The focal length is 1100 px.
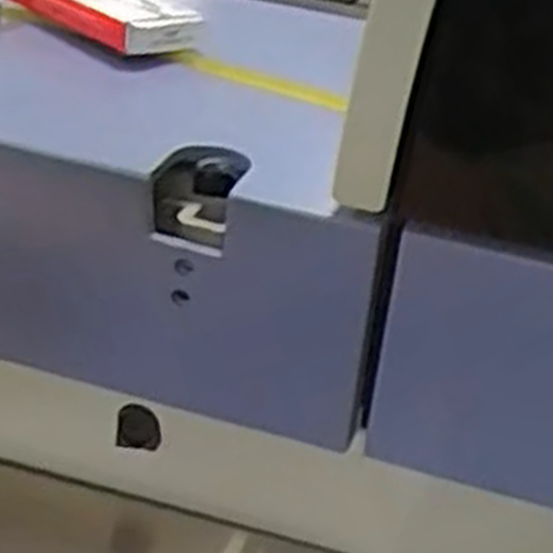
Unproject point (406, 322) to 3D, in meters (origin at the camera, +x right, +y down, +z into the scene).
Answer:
(0.070, 0.025, 0.599)

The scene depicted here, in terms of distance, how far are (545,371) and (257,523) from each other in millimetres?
294

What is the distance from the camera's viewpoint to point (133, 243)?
0.629 metres

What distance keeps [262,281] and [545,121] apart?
173 mm

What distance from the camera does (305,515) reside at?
0.785 metres

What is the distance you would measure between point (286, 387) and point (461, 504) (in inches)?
7.04

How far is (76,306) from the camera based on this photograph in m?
0.678

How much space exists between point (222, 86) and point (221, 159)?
0.363 feet

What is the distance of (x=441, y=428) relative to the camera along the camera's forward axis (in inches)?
24.44

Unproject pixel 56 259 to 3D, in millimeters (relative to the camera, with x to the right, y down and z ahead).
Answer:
(-137, -11, 687)

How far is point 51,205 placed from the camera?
659 mm

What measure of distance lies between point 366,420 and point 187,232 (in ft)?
0.501

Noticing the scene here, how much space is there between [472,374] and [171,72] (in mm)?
299

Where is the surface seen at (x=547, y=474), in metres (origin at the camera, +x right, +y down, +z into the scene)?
(0.149, 0.109, 0.605)

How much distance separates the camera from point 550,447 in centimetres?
59.4

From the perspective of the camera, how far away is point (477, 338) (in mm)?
580

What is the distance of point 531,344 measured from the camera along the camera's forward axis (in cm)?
56.8

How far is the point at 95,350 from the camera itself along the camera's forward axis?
0.675 m
